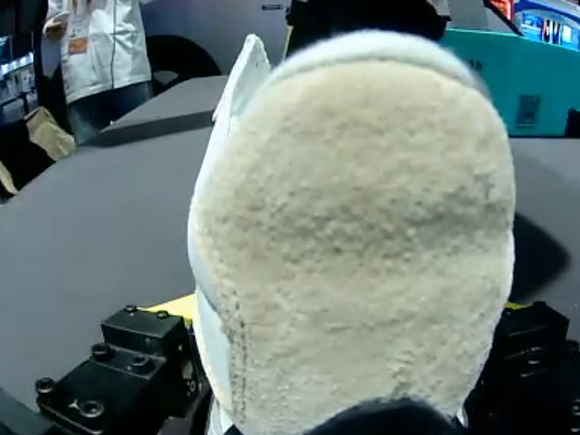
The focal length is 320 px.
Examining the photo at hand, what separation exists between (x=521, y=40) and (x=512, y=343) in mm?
401

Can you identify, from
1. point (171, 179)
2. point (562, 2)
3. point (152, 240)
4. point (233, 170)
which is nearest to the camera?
point (233, 170)

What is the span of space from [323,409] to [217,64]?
262.9 cm

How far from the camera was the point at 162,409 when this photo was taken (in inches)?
2.56

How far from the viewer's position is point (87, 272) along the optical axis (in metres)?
0.181

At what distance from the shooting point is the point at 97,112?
3.494 ft

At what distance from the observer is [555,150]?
0.993 feet

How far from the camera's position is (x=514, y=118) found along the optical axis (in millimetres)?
333

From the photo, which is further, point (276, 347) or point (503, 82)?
point (503, 82)

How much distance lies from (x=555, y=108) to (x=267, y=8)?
2336 mm

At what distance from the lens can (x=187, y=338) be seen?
0.083m

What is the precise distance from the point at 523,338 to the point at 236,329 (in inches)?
2.67

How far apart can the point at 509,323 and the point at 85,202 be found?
1.046 ft

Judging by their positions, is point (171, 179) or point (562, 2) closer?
point (171, 179)

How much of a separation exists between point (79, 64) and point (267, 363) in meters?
1.333

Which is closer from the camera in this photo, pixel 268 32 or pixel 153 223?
pixel 153 223

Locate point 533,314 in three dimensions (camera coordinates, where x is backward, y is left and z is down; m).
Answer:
(-0.067, -0.065, 0.030)

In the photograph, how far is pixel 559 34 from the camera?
3071 mm

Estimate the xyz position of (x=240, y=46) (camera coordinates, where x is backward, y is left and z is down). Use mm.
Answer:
(-2227, 427, -1307)

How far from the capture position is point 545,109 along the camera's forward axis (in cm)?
32.1

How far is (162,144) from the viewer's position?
377mm

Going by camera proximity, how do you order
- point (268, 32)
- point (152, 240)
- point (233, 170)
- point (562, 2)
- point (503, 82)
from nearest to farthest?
point (233, 170)
point (152, 240)
point (503, 82)
point (268, 32)
point (562, 2)

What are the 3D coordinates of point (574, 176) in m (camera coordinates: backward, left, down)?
(-0.241, -0.301, -0.033)
